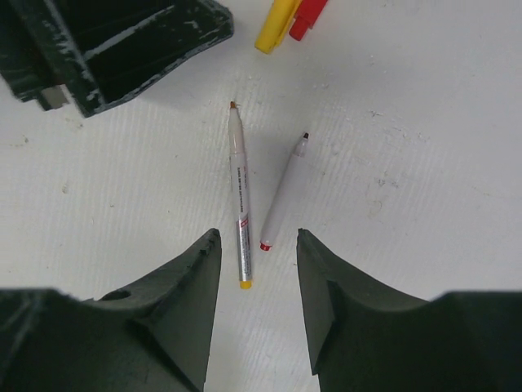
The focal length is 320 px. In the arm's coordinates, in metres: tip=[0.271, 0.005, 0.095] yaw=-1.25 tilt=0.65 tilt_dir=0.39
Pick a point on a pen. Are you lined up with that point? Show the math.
Pen: at (290, 183)
Spot straight below the gripper: (266, 198)
Error right in the image ≈ 0.016 m
Error up in the image ≈ 0.011 m
Image right, in the arm's axes = (cos(yaw), sin(yaw)) = (cos(-1.25), sin(-1.25)) = (0.315, -0.949)
Image up, in the arm's axes = (-sin(yaw), cos(yaw)) = (0.949, 0.315)
Move = error right × image right + error up × image up = 0.016 × (0.315, -0.949) + 0.011 × (0.949, 0.315) = (0.015, -0.012) m
New position = tip + move = (0.271, 0.005) + (0.015, -0.012) = (0.286, -0.007) m
Length of the move = √(0.015² + (-0.012)²) = 0.019 m
Lined up (within 0.02 m)? 0.019 < 0.02, so yes
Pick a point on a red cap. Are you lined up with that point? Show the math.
Red cap: at (302, 24)
Spot straight below the gripper: (266, 198)
Error right in the image ≈ 0.021 m
Error up in the image ≈ 0.109 m
Image right, in the arm's axes = (cos(yaw), sin(yaw)) = (cos(-1.25), sin(-1.25)) = (0.315, -0.949)
Image up, in the arm's axes = (-sin(yaw), cos(yaw)) = (0.949, 0.315)
Move = error right × image right + error up × image up = 0.021 × (0.315, -0.949) + 0.109 × (0.949, 0.315) = (0.110, 0.014) m
New position = tip + move = (0.271, 0.005) + (0.110, 0.014) = (0.381, 0.019) m
Length of the move = √(0.110² + 0.014²) = 0.111 m
Lined up (within 0.02 m)? 0.111 ≥ 0.02, so no
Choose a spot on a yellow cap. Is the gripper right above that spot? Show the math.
Yellow cap: at (274, 33)
Spot straight below the gripper: (266, 198)
Error right in the image ≈ 0.005 m
Error up in the image ≈ 0.105 m
Image right, in the arm's axes = (cos(yaw), sin(yaw)) = (cos(-1.25), sin(-1.25)) = (0.315, -0.949)
Image up, in the arm's axes = (-sin(yaw), cos(yaw)) = (0.949, 0.315)
Move = error right × image right + error up × image up = 0.005 × (0.315, -0.949) + 0.105 × (0.949, 0.315) = (0.101, 0.028) m
New position = tip + move = (0.271, 0.005) + (0.101, 0.028) = (0.372, 0.033) m
Length of the move = √(0.101² + 0.028²) = 0.105 m
Lined up (within 0.02 m)? 0.105 ≥ 0.02, so no
